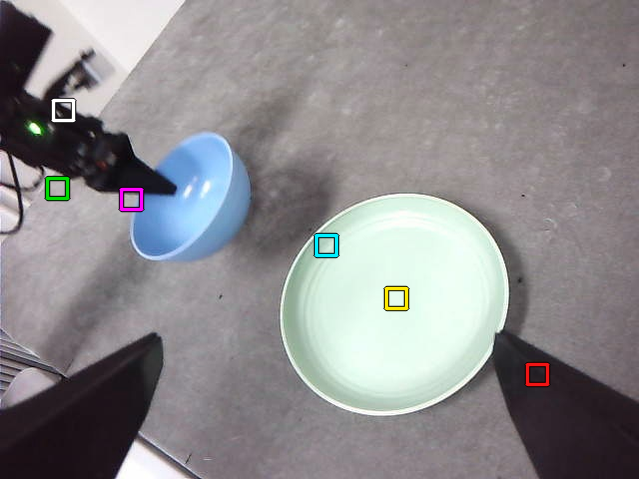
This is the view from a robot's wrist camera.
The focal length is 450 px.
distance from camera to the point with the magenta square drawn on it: 638 mm
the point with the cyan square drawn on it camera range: 439 mm
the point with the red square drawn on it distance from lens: 98 mm
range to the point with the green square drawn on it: 737 mm
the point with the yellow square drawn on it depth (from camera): 397 mm
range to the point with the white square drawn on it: 402 mm
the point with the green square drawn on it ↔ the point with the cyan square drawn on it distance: 539 mm
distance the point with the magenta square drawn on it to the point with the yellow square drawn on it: 429 mm
